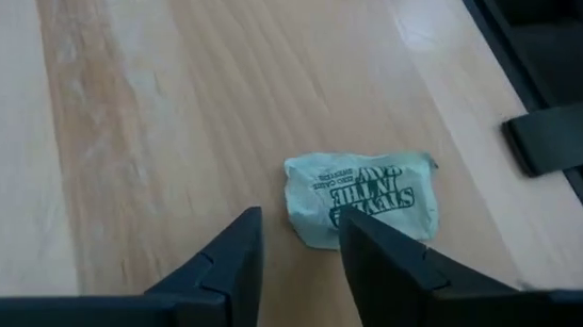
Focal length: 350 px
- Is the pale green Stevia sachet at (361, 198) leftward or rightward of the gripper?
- right
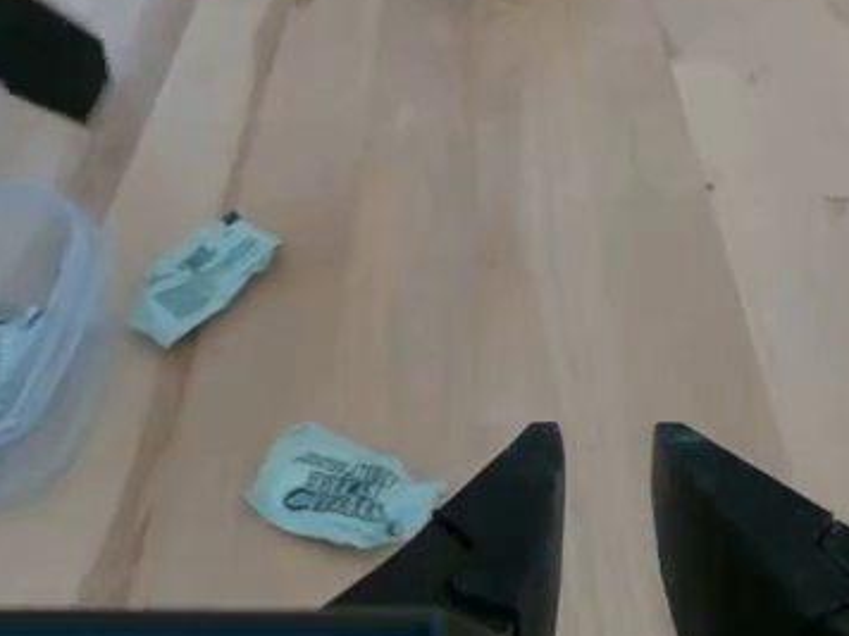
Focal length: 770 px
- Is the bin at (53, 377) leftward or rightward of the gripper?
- left
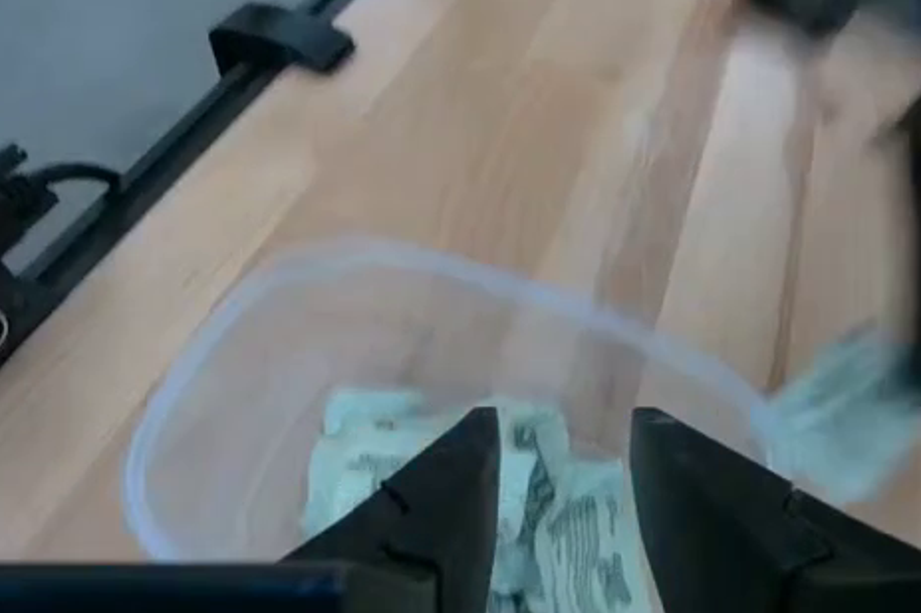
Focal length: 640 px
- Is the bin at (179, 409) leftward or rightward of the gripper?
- left
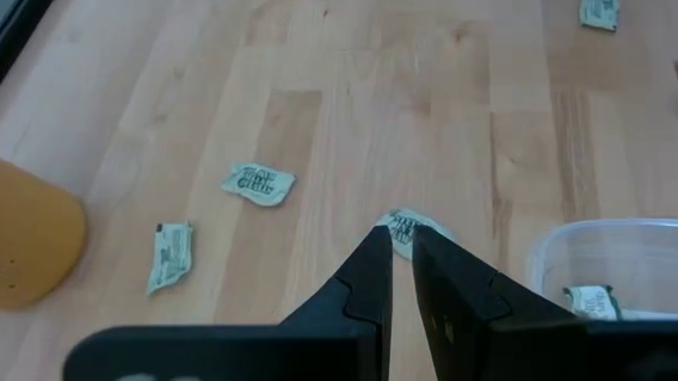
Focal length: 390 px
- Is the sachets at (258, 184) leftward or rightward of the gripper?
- left
